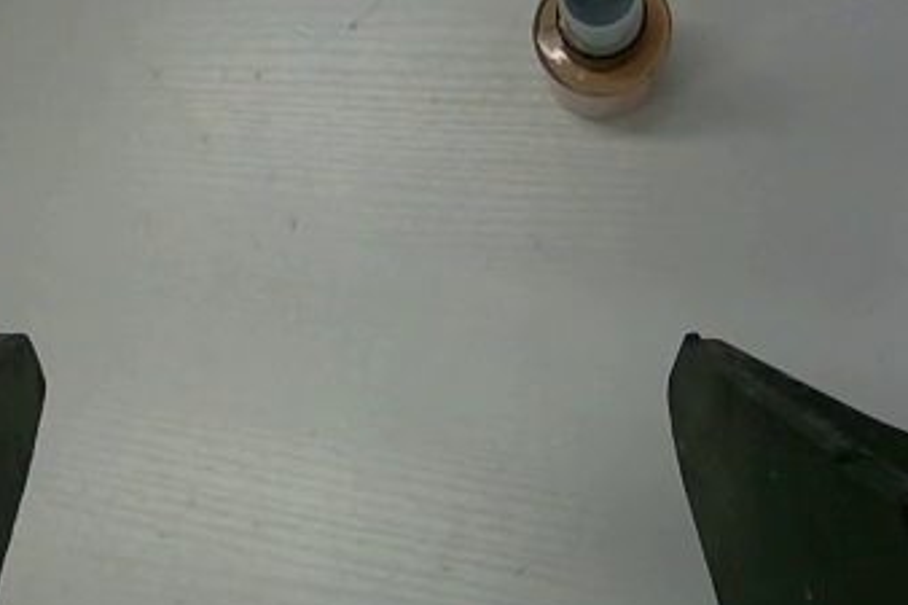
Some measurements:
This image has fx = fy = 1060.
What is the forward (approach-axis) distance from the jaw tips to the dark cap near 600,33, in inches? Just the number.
4.3
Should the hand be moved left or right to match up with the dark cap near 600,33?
right
